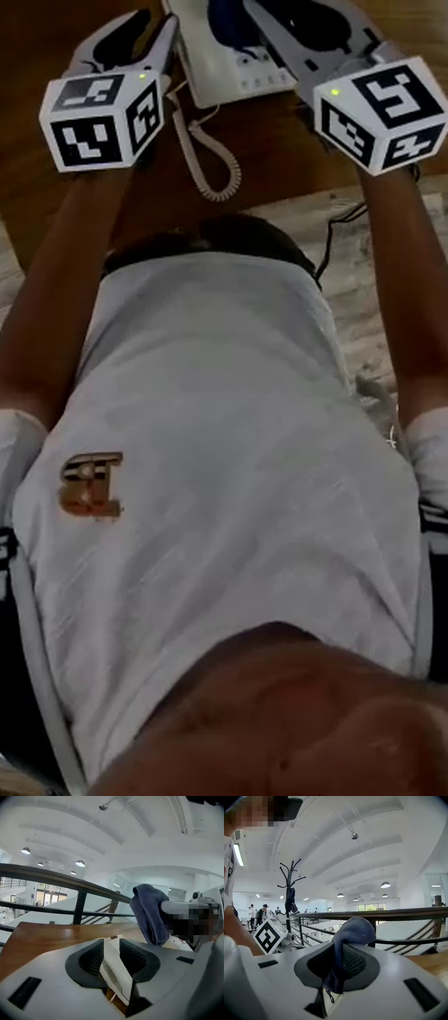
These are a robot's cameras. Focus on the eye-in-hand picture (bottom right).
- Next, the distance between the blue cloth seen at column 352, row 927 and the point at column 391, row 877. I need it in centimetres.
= 662
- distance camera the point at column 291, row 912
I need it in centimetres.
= 76
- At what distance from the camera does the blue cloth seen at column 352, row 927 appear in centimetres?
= 11
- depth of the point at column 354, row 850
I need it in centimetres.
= 280
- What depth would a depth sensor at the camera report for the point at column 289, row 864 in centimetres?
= 327
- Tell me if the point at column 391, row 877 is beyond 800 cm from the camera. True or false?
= False
